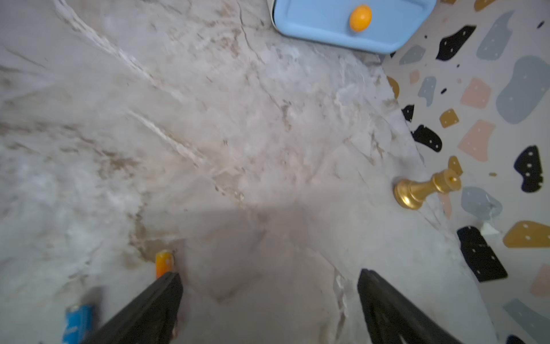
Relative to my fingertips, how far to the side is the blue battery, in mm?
94 mm to the left, more or less.

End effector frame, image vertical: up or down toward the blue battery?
Looks like down.

